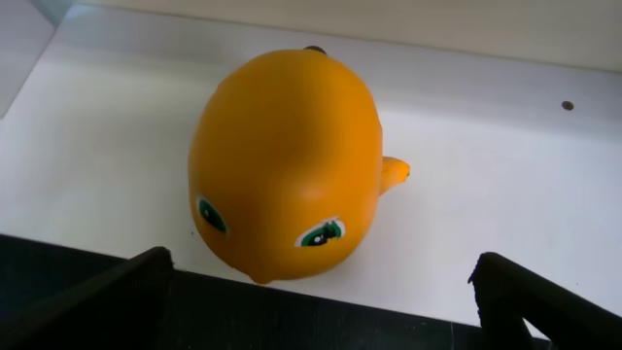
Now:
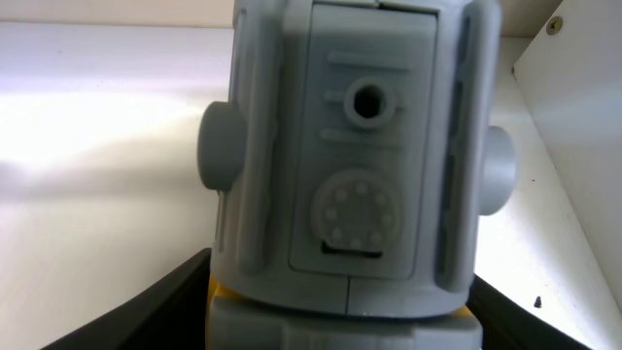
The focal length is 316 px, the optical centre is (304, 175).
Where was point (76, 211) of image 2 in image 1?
[426, 193]
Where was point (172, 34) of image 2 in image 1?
[453, 59]
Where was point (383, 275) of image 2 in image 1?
out of view
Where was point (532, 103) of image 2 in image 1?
out of view
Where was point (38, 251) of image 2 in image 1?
[412, 215]
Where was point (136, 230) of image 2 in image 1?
[468, 211]
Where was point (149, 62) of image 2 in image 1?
[442, 83]
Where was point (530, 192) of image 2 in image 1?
out of view
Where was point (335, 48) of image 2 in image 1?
out of view
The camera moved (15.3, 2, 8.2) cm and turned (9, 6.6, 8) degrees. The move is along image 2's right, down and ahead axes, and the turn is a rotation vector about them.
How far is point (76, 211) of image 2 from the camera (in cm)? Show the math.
Same point in image 1: (426, 193)
Lens distortion: small
With the camera's turn undone = (426, 193) rotated by (-9, -6.6, -8) degrees = (392, 227)
Shift in x = 392 − 76 = 316 px
Pixels from centre = 392 − 304 = 88 px
Depth = (focal length × move right − pixels from centre × move ahead) / shift = (316 × 15.3 − 88 × 8.2) / 316 = (4834.8 − 721.6) / 316 = 4113.2 / 316 = 13.0 cm
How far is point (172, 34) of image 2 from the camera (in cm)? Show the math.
Same point in image 1: (453, 59)
Lens distortion: small
With the camera's turn undone = (453, 59) rotated by (-9, -6.6, -8) degrees = (393, 101)
Shift in x = 393 − 172 = 221 px
Pixels from centre = 393 − 304 = 89 px
Depth = (focal length × move right − pixels from centre × move ahead) / shift = (316 × 15.3 − 89 × 8.2) / 221 = (4834.8 − 729.8) / 221 = 4105 / 221 = 18.6 cm
